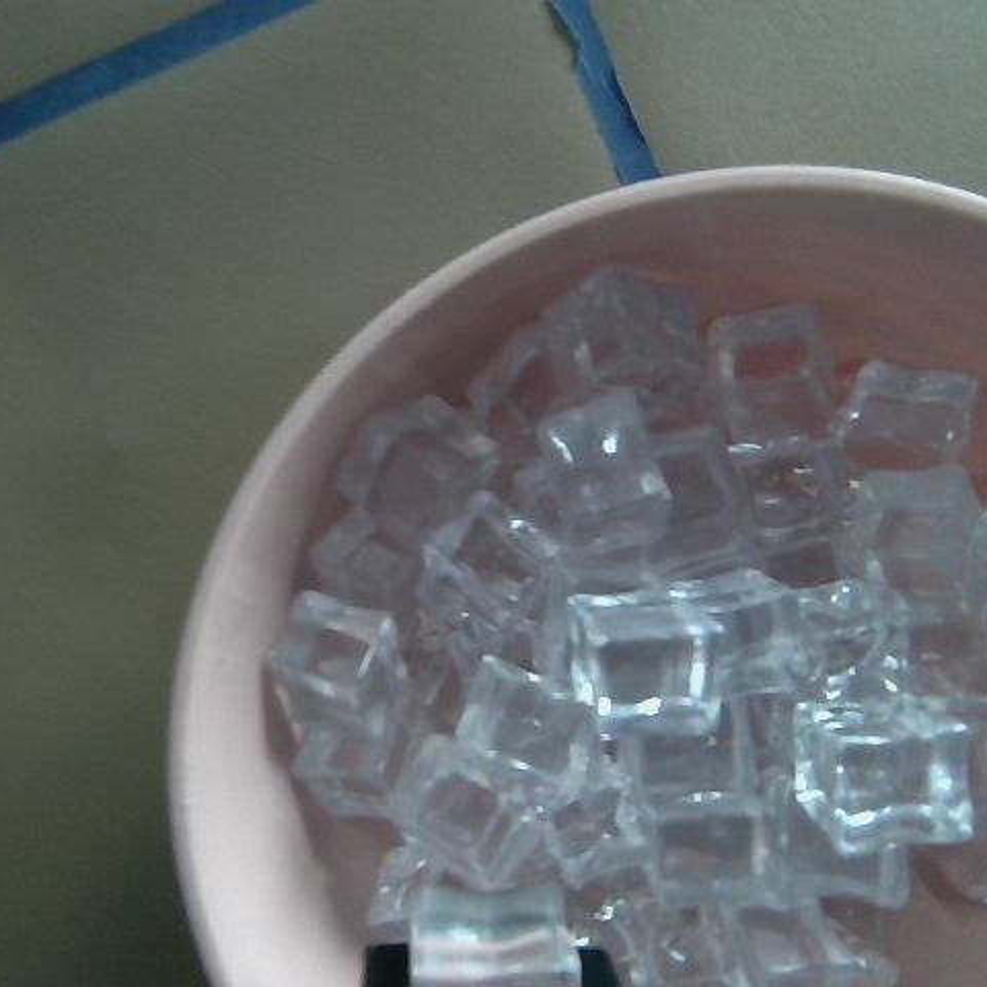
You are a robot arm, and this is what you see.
**Question:** What's the actual width across the ice at column 903, row 420? Use a full sentence.
**Answer:** Width-wise, the ice at column 903, row 420 comes in at 2.6 cm.

**Question:** please estimate depth for the pink bowl
Use a full sentence.
**Answer:** Looking through the camera, the pink bowl is about 17.2 cm away.

